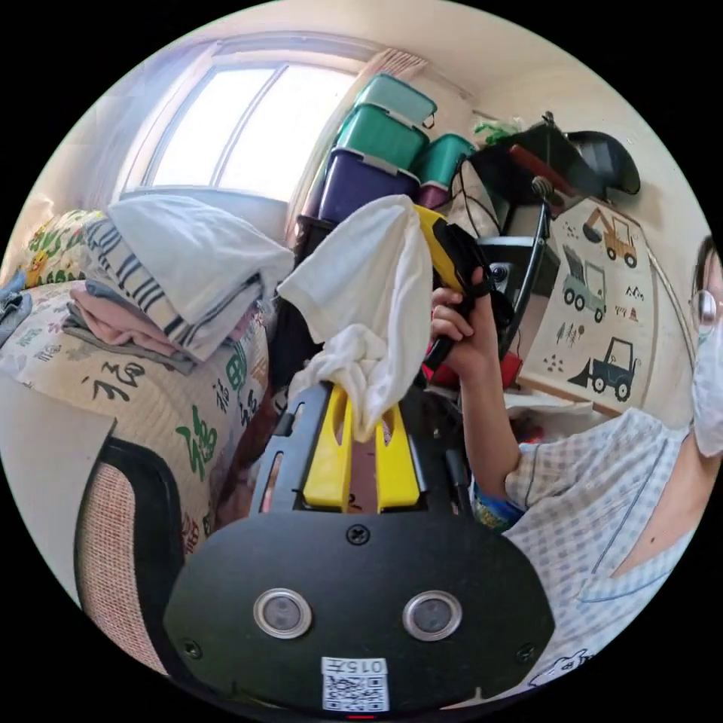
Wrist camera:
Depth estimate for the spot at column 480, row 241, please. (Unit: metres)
0.548

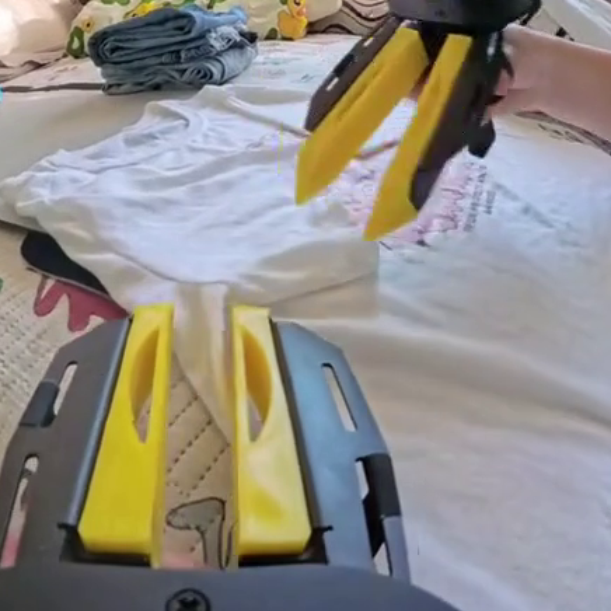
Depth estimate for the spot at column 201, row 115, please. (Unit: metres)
0.592

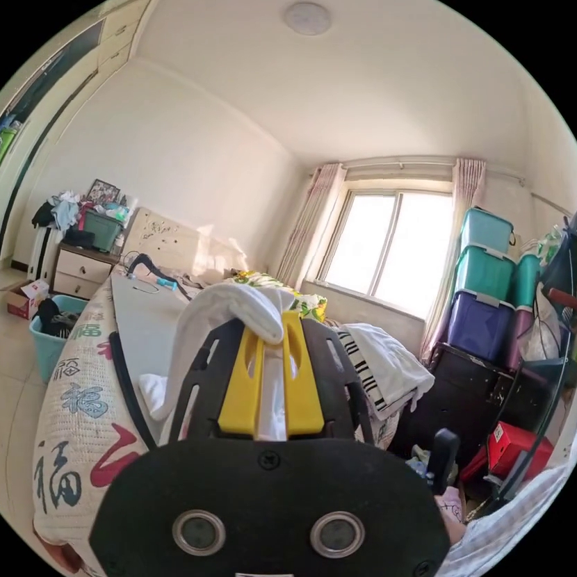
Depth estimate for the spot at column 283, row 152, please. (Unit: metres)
3.488

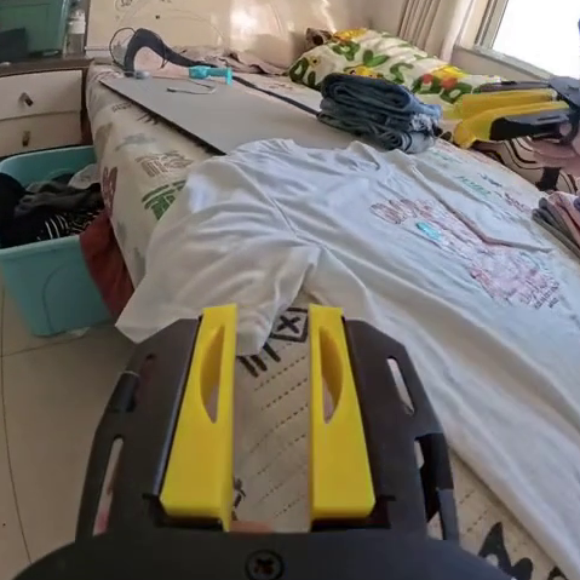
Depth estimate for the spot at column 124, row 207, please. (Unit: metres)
0.497

